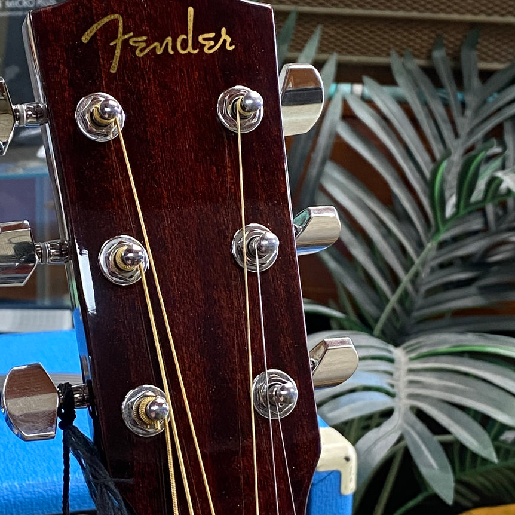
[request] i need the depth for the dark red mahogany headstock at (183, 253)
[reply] Around 15 inches.
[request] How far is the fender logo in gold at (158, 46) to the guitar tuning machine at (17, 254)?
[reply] Around 3 inches.
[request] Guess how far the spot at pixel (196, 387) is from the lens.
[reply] Around 15 inches.
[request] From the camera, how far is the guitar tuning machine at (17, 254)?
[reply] Around 15 inches.
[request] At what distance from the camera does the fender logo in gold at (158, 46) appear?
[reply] Around 15 inches.
